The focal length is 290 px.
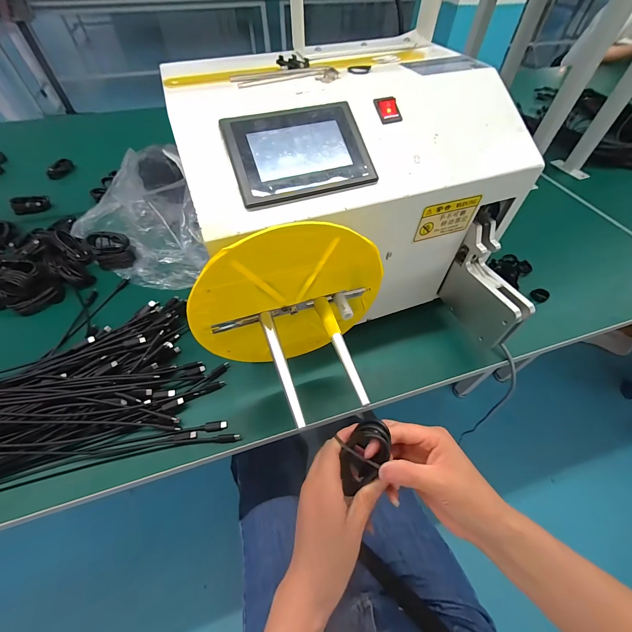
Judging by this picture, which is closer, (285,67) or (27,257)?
(285,67)

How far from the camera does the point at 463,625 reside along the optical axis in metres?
0.370

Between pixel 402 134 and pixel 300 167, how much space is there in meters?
0.128

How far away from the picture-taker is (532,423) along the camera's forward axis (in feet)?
3.937

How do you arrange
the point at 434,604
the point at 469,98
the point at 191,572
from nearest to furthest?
1. the point at 469,98
2. the point at 434,604
3. the point at 191,572

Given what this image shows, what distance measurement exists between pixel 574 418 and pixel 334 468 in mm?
1325

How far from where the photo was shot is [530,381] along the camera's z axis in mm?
1194

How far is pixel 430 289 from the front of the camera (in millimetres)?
477

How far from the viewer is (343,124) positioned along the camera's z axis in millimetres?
306

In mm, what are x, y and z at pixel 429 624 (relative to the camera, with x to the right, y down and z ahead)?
(136, 372, 350)

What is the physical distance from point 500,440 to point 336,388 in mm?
1122

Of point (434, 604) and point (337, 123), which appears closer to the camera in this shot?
point (337, 123)

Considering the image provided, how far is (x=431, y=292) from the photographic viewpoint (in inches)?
18.96

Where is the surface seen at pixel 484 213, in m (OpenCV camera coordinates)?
(0.224, -0.136, 0.385)

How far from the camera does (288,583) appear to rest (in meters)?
0.242

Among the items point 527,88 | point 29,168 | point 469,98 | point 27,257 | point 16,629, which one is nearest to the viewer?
point 469,98

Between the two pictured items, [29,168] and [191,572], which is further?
[191,572]

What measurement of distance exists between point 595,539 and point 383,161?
175.9 centimetres

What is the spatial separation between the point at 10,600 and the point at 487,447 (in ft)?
5.767

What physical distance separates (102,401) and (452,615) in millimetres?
532

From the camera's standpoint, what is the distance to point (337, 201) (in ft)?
0.951

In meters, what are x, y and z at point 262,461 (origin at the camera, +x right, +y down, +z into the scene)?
(-0.100, 0.274, 0.545)

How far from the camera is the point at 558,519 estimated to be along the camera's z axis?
1219mm
